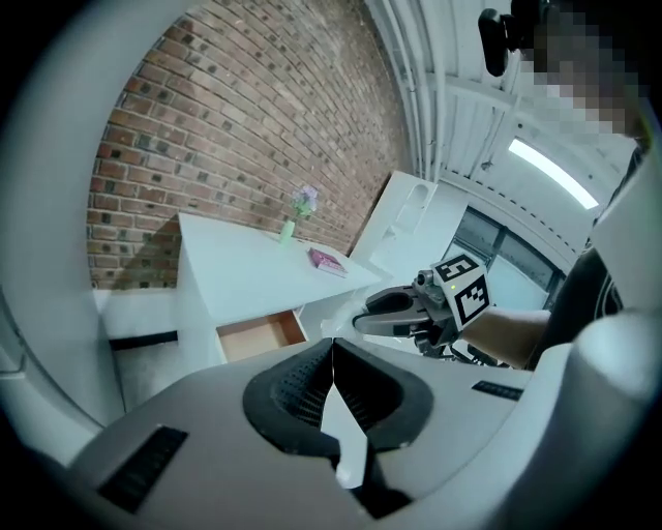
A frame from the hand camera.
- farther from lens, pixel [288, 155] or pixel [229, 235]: pixel [288, 155]
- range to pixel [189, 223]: 0.48 metres
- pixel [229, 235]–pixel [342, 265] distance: 0.74 metres
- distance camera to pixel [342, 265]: 1.11 metres
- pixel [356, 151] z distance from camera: 1.20 metres
